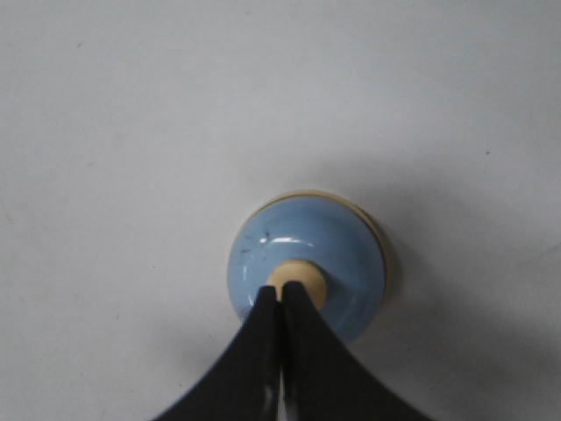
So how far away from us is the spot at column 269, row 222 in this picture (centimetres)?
15.2 cm

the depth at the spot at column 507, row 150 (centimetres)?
17.1 cm

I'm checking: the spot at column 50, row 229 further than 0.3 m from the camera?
nope

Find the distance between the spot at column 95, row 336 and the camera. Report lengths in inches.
7.6 in

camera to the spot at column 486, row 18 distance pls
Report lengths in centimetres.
17.1 cm

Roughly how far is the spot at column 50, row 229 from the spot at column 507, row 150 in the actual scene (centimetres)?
19.7 cm

